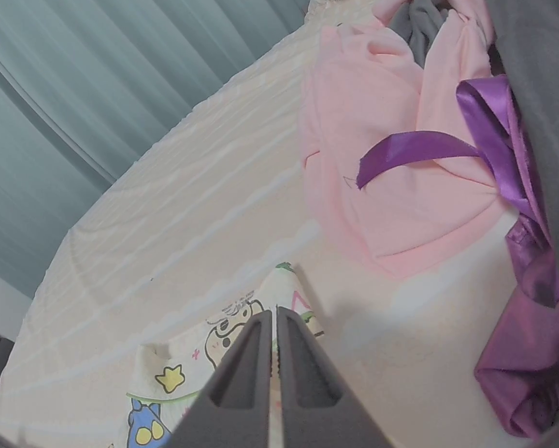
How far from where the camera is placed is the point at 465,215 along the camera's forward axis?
10.6 centimetres

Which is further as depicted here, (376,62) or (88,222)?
(88,222)

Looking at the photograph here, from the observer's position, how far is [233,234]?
226mm

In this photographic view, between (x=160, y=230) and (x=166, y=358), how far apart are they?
7.78 inches

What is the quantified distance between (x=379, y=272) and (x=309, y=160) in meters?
0.088

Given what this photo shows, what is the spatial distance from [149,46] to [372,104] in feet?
4.112

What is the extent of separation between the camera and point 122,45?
84.4cm

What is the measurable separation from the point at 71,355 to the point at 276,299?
0.352m

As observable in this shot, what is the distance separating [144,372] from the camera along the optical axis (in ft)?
0.496

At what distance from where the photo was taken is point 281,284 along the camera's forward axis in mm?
140

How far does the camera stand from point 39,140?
3.147 ft

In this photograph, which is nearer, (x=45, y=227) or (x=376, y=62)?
(x=376, y=62)

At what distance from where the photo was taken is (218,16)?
0.892m

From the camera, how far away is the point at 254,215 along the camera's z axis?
22.3cm

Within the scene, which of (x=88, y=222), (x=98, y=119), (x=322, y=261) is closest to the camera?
(x=322, y=261)

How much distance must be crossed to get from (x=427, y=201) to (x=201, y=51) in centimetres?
125.1

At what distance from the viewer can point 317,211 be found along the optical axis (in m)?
0.166

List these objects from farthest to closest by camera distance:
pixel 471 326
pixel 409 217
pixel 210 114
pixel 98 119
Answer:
pixel 98 119
pixel 210 114
pixel 409 217
pixel 471 326

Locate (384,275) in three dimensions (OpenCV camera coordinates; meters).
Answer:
(0.054, 0.027, 0.126)

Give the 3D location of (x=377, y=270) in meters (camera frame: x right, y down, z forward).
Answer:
(0.052, 0.025, 0.130)

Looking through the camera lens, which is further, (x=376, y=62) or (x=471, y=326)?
(x=376, y=62)

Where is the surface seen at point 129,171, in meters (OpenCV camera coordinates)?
(-0.570, -0.184, 0.843)

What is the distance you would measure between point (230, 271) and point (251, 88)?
18.52 inches
